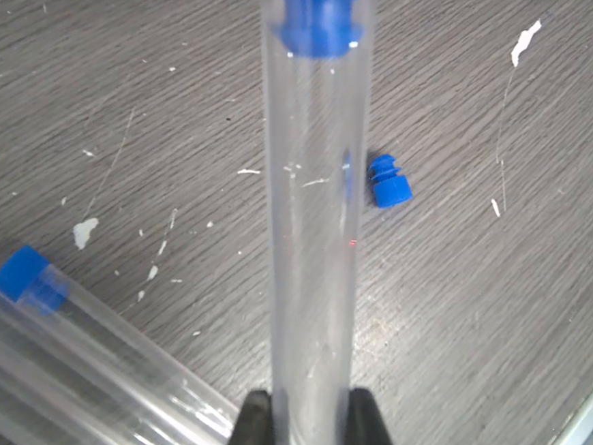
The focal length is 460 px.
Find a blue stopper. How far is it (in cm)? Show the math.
Pixel: (390, 187)
Edges: (380, 156), (396, 204)
Span in pixels = √((396 - 380)² + (204 - 156)²) = 51 px
Actual span ≈ 2.1 cm
Depth = focal length × actual span / span in pixels = 460 × 2.1 / 51 = 18.9 cm
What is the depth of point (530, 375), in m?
0.218
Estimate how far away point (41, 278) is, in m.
0.152
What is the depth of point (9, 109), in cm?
16.7
